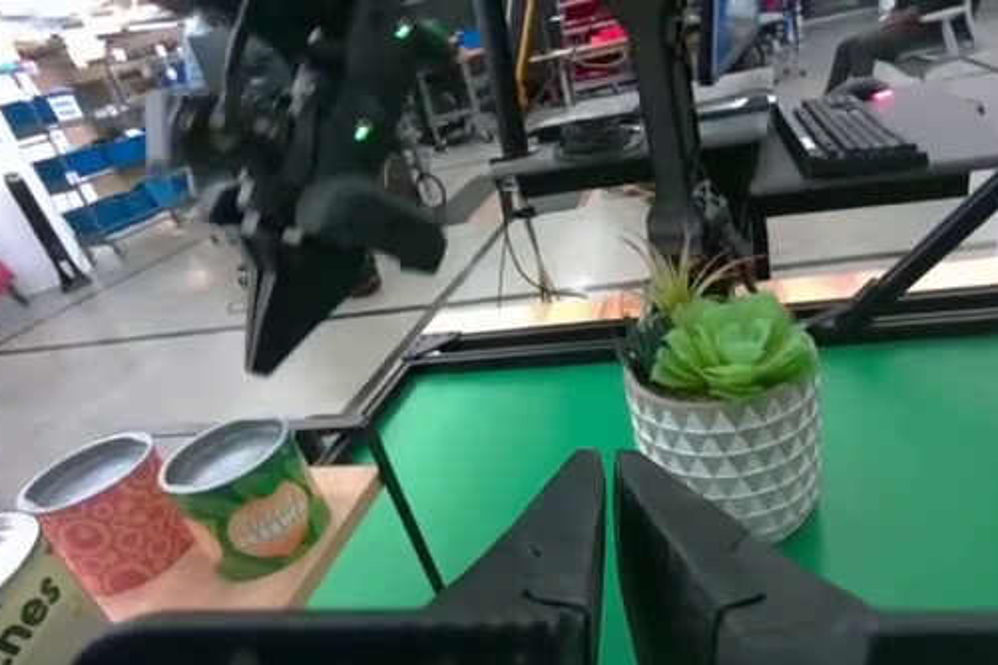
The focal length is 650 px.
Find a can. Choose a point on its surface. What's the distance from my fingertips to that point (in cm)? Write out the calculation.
Where the fingertips would meet: pixel (609, 477), depth ≈ 11.0 cm
Can: pixel (236, 480), depth ≈ 28.7 cm
Forward = object depth - fingertip depth = 28.7 - 11.0 = 17.7 cm
Right of the fingertips ≈ -15.0 cm
Down from the fingertips ≈ 3.3 cm
Straight-line distance = √(forward² + right² + down²) = √(17.7² + (-15.0)² + 3.3²) = 23.4 cm
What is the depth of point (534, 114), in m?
1.194
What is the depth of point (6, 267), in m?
4.796
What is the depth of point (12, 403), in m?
3.403
